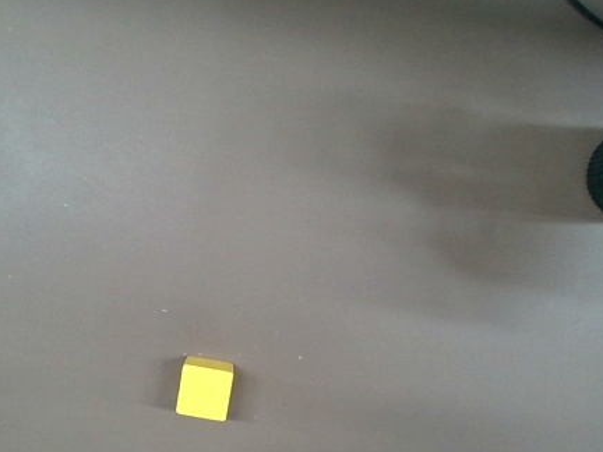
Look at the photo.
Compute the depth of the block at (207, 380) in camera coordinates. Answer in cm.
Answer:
52.2 cm
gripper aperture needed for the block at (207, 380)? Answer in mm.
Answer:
48 mm
